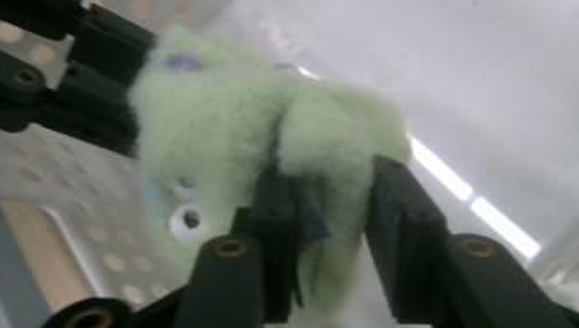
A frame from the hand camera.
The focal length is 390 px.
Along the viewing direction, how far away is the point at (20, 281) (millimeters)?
Its depth is about 113 millimeters.
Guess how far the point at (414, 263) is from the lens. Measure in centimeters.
The camera is 7.3 centimeters from the point at (414, 263).
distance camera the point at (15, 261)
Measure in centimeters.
Roughly 11.7 centimeters.
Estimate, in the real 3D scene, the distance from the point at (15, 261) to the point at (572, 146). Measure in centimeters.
Roughly 19.8 centimeters in a straight line.
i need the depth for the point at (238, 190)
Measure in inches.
I'd say 3.8 inches.
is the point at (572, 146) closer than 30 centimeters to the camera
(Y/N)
Y
